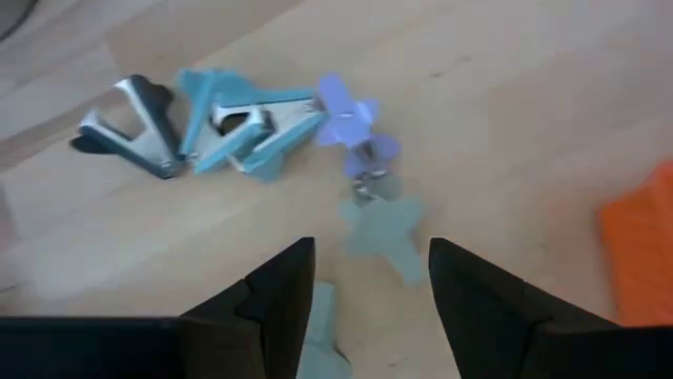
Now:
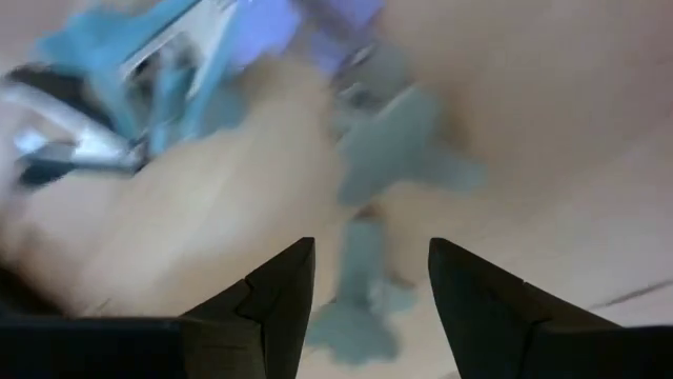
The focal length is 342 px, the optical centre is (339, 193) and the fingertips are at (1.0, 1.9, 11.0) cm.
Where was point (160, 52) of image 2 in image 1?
[251, 113]
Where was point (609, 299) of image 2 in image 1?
out of view
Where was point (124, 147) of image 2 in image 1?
[168, 157]
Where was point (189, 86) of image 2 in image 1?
[261, 142]
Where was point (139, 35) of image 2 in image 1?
[246, 98]
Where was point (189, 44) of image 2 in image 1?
[273, 119]
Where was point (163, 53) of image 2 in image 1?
[253, 115]
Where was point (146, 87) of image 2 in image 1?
[224, 128]
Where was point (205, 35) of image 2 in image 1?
[287, 119]
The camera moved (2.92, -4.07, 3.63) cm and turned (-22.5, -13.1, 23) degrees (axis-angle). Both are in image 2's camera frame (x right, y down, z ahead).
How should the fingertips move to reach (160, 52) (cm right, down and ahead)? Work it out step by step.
Same point in image 1: (251, 113)
Lens distortion: small
Without the rotation = (251, 113) rotated by (22.5, 13.1, -23) degrees = (266, -7)
Shift in x = 266 - 160 = 106 px
Pixels from centre = 266 - 339 = -73 px
Depth = (focal length * move right - pixels from centre * move ahead) / shift = (342 * 2.92 - (-73) * 3.63) / 106 = (998.64 - (-264.99)) / 106 = 1263.63 / 106 = 11.9 cm
Right of the camera = (x - centre x) * depth / focal length = (160 - 339) * 11.9 / 342 = -6.2 cm
Down from the camera = (y - centre y) * depth / focal length = (52 - 193) * 11.9 / 342 = -4.9 cm
From the fingertips = (right, down, depth) - fingertips = (-6.2, -4.9, 11.9) - (1.0, 1.9, 11.0) = (-7.2, -6.8, 0.9) cm
If I closed now, would that point be between the fingertips? no
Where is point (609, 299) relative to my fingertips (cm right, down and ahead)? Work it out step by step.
Same point in image 1: out of view, so can't triangulate
Depth by eye: about 13.0 cm
Right of the camera: about 10.4 cm
Down from the camera: about 4.1 cm
From the fingertips = (right, down, depth) - fingertips = (10.4, 4.1, 13.0) - (1.0, 1.9, 11.0) = (9.4, 2.2, 2.0) cm
If I closed now, would that point be between the fingertips? no
